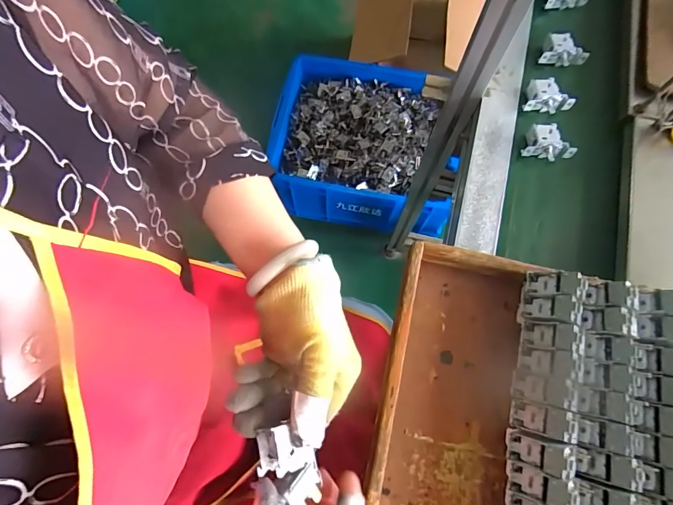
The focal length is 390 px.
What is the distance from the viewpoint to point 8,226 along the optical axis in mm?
152

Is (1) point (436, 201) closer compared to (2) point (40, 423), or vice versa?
(2) point (40, 423)

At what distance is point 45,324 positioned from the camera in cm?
16.3

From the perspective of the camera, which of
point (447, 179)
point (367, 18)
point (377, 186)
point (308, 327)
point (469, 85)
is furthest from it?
point (367, 18)

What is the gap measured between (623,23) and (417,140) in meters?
0.558

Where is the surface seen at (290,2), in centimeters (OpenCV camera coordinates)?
(-18.4, -99.7, 154.0)

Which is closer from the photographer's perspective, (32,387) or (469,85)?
(32,387)

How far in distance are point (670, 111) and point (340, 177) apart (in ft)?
2.364

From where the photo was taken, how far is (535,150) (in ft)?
1.655

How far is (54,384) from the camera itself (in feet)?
0.541

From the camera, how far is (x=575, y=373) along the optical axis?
32.6 cm

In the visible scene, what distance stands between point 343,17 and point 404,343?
1.586 m

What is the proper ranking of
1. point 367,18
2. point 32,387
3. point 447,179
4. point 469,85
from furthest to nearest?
point 367,18, point 447,179, point 469,85, point 32,387

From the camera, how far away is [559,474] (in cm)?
30.0

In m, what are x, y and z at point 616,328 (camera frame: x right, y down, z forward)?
(0.252, 0.068, 0.346)

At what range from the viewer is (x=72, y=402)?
151mm

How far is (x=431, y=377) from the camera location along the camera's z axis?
379 millimetres

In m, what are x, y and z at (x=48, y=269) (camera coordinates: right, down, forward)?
(-0.120, 0.007, 0.161)

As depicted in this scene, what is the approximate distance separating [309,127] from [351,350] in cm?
93.3

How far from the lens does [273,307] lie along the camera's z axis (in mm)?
301

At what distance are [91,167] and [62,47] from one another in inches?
2.27

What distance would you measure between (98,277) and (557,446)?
345 millimetres
